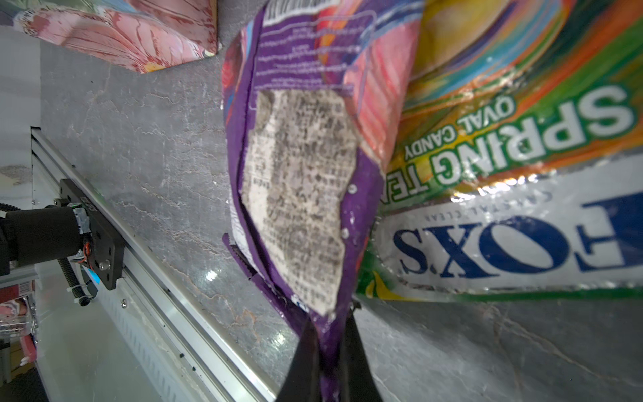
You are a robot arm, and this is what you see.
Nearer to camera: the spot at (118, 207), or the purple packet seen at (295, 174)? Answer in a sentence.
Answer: Between the spot at (118, 207) and the purple packet seen at (295, 174), the one that comes first in depth is the purple packet seen at (295, 174).
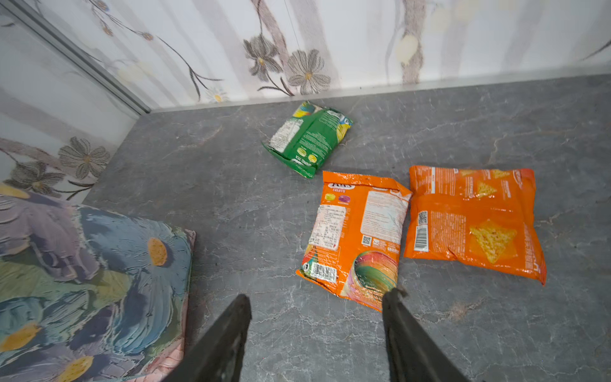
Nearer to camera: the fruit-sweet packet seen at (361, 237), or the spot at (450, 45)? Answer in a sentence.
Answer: Between the fruit-sweet packet seen at (361, 237) and the spot at (450, 45), the one that comes first in depth is the fruit-sweet packet seen at (361, 237).
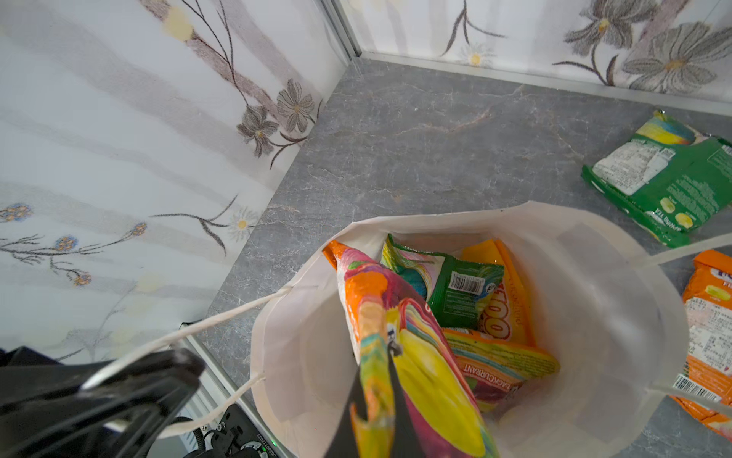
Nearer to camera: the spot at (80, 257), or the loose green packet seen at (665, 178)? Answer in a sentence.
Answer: Between the spot at (80, 257) and the loose green packet seen at (665, 178), the one that comes first in depth is the loose green packet seen at (665, 178).
